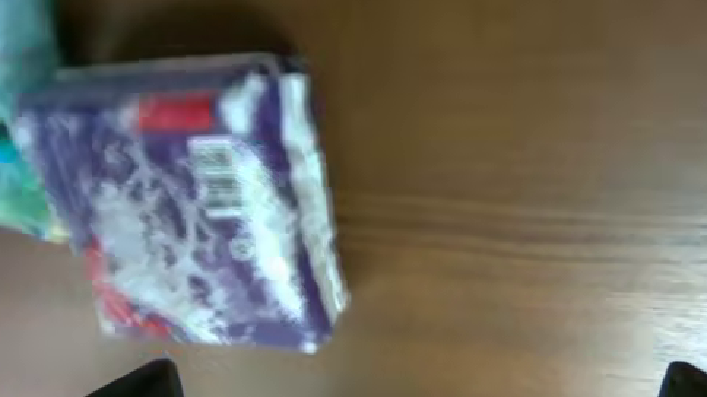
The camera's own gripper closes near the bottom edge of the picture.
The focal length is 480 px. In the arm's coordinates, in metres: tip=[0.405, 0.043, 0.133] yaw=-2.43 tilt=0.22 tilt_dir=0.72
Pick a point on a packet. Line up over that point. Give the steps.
Packet: at (192, 203)
Spot straight below the gripper: (482, 166)
Offset right in the picture ≈ -0.116 m
Offset up in the picture ≈ -0.009 m
Picture right, in the arm's axes = (cos(yaw), sin(yaw)) = (cos(-2.43), sin(-2.43)) = (-0.757, -0.653)
Picture up, in the arm's axes = (-sin(yaw), cos(yaw)) = (0.653, -0.757)
Move = offset right × picture right + offset up × picture up = -0.116 × (-0.757, -0.653) + (-0.009) × (0.653, -0.757) = (0.082, 0.083) m
Goal = tip + move = (0.405, 0.043) + (0.082, 0.083) = (0.487, 0.126) m
Length of the move = √(0.082² + 0.083²) = 0.117 m
Lined up to begin with (within 0.02 m)? 0.117 ≥ 0.02, so no
